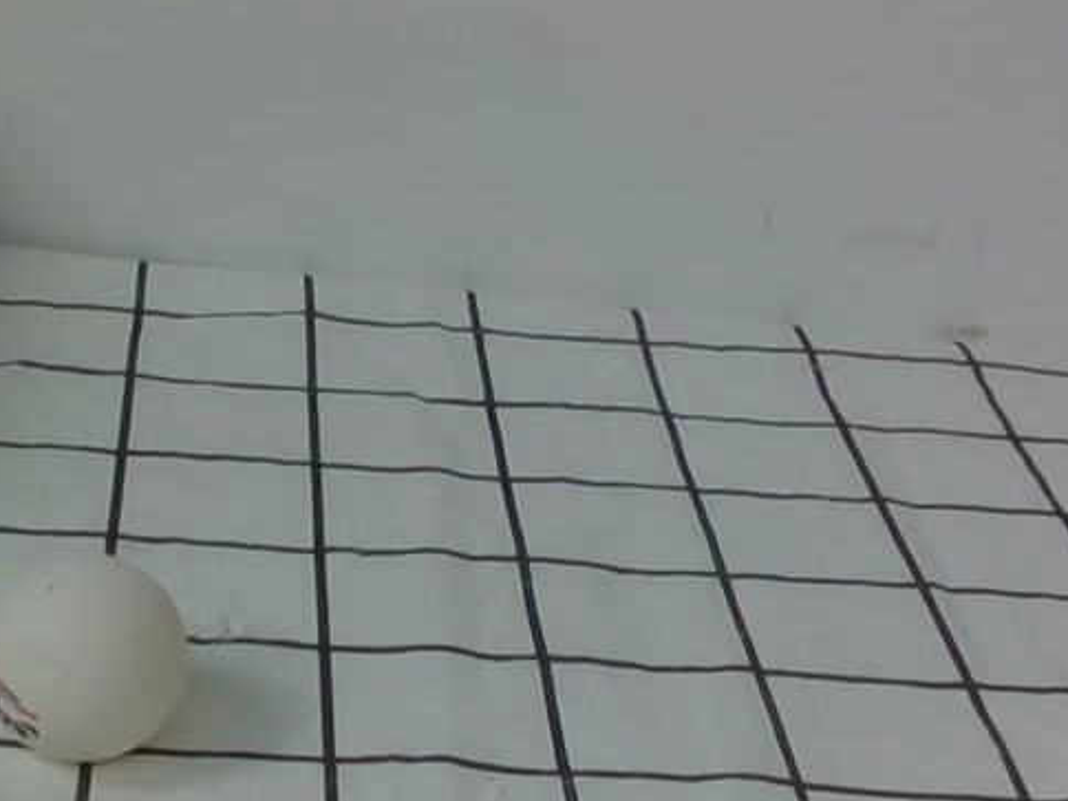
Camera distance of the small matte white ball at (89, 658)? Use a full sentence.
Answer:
The small matte white ball at (89, 658) lies at roughly 36.9cm from the camera.
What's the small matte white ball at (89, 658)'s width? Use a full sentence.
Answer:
Measured across, the small matte white ball at (89, 658) comes to 3.8cm.
